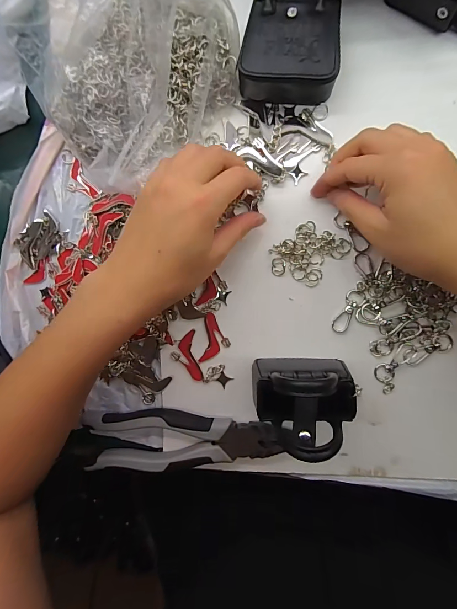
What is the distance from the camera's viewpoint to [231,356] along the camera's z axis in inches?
11.43

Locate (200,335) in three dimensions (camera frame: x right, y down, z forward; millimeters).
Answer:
(-26, 29, 292)

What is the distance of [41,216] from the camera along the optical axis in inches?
12.18

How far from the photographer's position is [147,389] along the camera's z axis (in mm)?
303

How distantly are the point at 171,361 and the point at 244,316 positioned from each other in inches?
3.16

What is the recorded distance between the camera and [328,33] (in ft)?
0.783

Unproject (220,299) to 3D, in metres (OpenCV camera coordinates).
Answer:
(-0.007, -0.004, 0.289)

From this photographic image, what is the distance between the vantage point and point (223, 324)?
289 millimetres

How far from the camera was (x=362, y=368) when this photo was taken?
0.905 feet

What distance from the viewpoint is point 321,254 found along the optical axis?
27.5cm

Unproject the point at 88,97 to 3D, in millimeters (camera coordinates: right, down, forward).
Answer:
(-118, -174, 267)

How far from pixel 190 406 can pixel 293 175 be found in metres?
0.227

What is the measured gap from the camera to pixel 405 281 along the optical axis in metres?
0.264

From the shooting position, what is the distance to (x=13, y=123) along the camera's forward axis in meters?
0.310

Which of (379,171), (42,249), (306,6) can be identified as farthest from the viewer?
(42,249)

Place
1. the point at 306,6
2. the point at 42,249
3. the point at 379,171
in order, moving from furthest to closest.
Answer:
the point at 42,249, the point at 306,6, the point at 379,171

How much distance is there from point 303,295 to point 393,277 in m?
0.074

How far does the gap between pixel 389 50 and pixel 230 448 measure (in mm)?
363

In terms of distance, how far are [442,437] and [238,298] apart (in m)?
0.208

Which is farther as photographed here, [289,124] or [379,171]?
[289,124]

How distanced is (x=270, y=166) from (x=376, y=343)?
0.176 m

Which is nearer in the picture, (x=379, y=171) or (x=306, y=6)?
(x=379, y=171)
